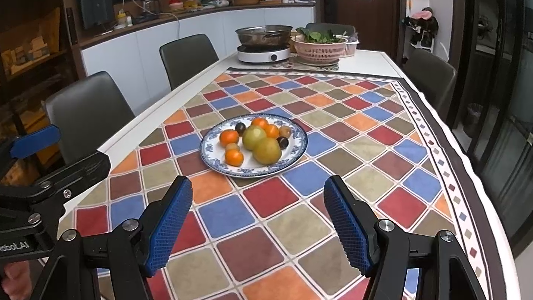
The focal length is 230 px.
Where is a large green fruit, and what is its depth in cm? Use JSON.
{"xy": [253, 134], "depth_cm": 43.7}
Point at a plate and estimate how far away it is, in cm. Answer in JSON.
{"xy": [212, 151], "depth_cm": 45.3}
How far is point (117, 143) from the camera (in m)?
0.510
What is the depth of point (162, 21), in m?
1.343
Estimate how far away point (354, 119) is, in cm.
53.8
